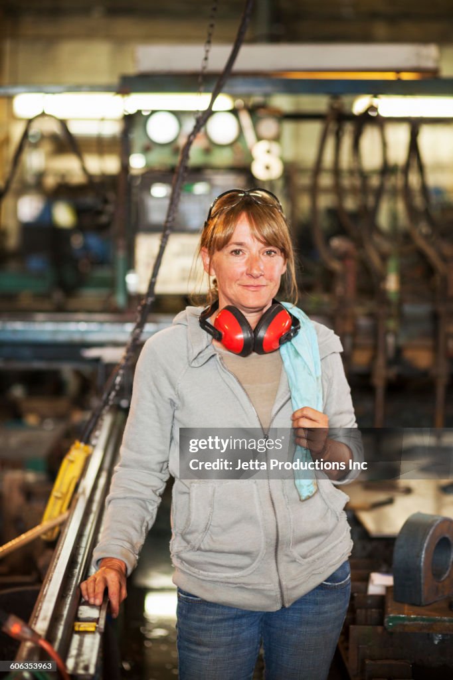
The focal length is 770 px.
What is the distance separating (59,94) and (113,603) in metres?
4.65

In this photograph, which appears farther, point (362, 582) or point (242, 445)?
point (362, 582)

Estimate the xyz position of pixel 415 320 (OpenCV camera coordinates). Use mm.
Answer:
(1425, -148, 5820)

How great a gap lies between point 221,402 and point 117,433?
1.89 metres

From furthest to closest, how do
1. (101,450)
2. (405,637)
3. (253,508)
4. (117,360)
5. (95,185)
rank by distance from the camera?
(95,185), (117,360), (101,450), (405,637), (253,508)

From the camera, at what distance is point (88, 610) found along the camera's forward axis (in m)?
1.68

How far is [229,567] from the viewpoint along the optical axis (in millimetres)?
1621

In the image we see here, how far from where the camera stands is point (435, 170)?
1538cm

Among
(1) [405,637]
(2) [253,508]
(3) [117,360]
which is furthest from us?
(3) [117,360]

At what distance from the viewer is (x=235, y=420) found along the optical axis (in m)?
1.65

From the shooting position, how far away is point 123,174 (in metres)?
5.39

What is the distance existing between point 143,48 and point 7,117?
1081cm

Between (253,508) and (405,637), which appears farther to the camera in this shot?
(405,637)

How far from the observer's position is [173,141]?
5.75 meters

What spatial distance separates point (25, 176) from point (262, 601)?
43.2 feet

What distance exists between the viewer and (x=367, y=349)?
5.72 meters

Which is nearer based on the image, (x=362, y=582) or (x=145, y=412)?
(x=145, y=412)

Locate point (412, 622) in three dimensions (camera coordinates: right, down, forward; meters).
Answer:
(0.58, 0.88, 2.42)

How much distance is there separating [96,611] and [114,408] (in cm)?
211

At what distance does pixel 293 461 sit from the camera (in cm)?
167

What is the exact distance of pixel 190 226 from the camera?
5523 millimetres

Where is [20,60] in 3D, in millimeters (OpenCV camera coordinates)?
(-3999, -5416, 14969)

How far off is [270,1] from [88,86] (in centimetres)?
867
